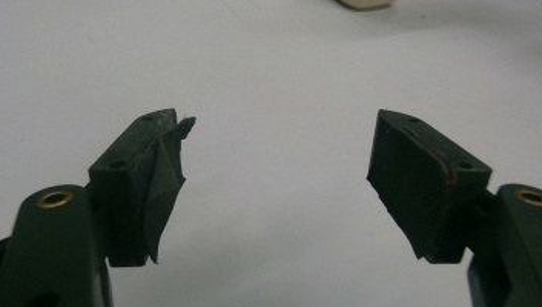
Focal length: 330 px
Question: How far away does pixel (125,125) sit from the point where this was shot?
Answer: 189 millimetres

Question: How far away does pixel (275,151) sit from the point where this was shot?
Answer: 198 millimetres

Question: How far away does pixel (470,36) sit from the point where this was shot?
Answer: 372 millimetres

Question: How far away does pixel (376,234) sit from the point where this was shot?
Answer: 172 millimetres

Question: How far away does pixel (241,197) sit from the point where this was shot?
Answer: 171 millimetres

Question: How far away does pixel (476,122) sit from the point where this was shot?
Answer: 259 millimetres

